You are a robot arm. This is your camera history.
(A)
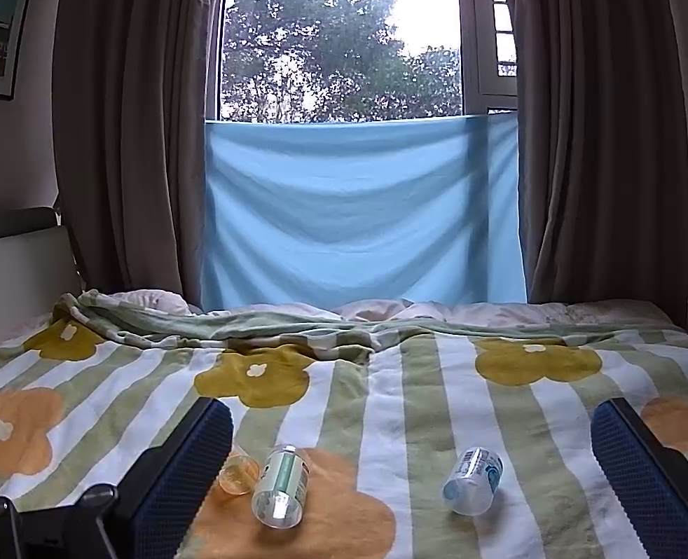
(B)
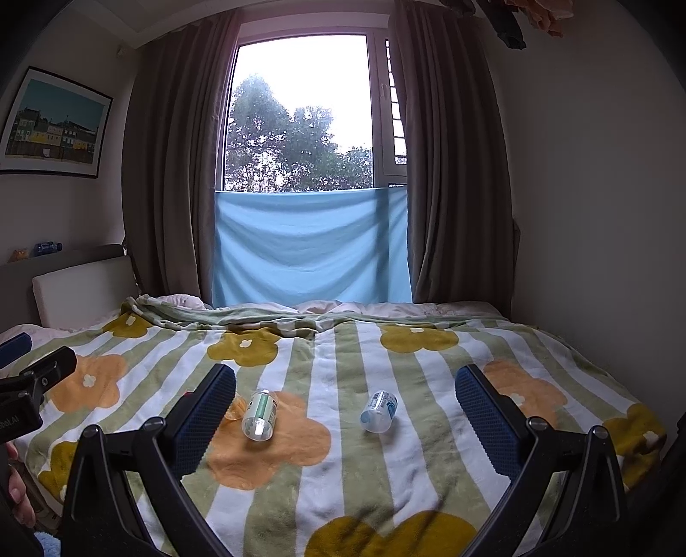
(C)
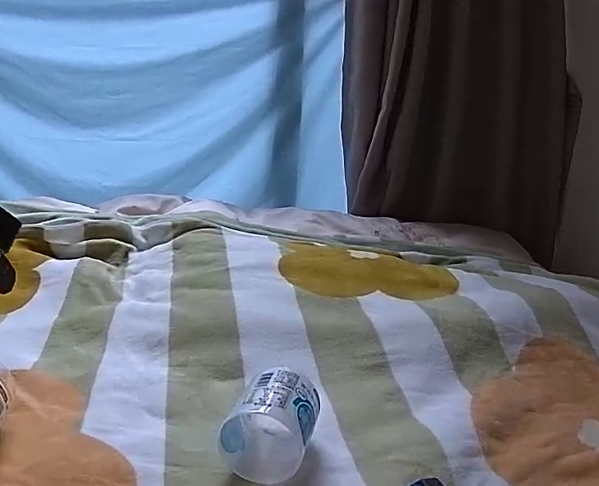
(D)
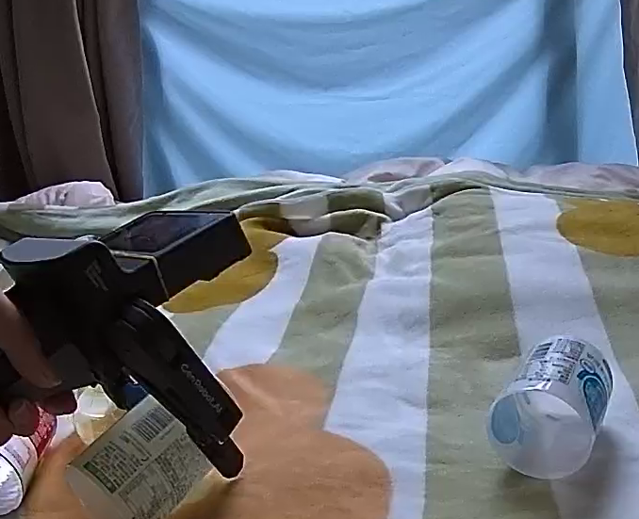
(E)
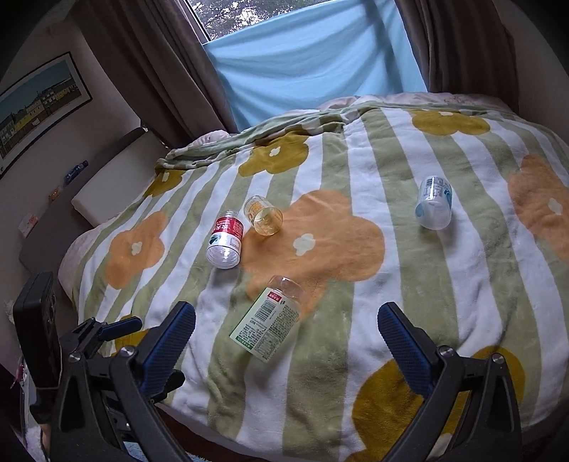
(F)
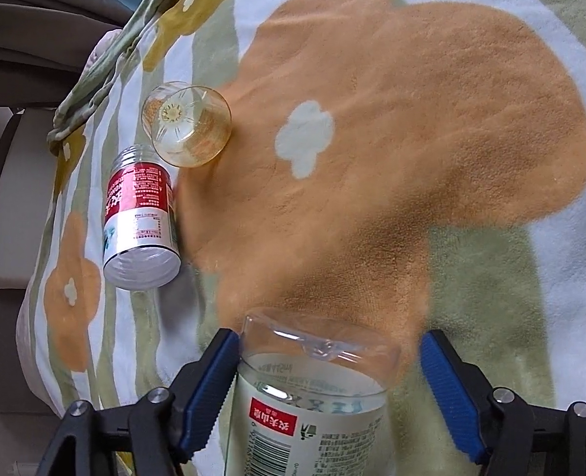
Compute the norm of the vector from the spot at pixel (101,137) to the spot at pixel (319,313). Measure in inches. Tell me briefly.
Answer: Somewhere around 21.7 in.
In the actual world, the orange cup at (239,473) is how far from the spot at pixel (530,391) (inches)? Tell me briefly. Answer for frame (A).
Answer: Roughly 18.5 in in a straight line.
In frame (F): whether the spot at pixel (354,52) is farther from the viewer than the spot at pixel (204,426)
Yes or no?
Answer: yes
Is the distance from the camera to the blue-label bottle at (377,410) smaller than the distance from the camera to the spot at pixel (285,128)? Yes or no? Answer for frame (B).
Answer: yes
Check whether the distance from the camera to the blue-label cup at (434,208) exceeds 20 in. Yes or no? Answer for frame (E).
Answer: no
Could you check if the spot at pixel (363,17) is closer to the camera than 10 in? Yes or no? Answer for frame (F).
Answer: yes
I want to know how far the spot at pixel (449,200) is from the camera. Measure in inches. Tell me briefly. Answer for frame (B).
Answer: Maybe 43.9 in.
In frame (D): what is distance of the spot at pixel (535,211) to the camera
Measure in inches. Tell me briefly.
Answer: Maybe 24.1 in.
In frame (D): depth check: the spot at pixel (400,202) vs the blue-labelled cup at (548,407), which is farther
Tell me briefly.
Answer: The spot at pixel (400,202), by depth.
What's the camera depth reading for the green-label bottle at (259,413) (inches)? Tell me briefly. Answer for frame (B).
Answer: About 17.0 in.
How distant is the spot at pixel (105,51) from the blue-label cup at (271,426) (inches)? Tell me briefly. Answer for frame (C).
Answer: ~42.0 in
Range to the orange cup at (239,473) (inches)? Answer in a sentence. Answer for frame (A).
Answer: That's 20.4 in.
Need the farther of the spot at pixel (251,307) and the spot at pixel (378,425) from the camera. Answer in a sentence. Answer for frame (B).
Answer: The spot at pixel (251,307) is more distant.
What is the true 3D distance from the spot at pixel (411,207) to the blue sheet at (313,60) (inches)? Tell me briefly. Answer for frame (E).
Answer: Just about 38.3 in.
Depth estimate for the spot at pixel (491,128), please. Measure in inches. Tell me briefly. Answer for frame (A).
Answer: Close to 49.2 in.
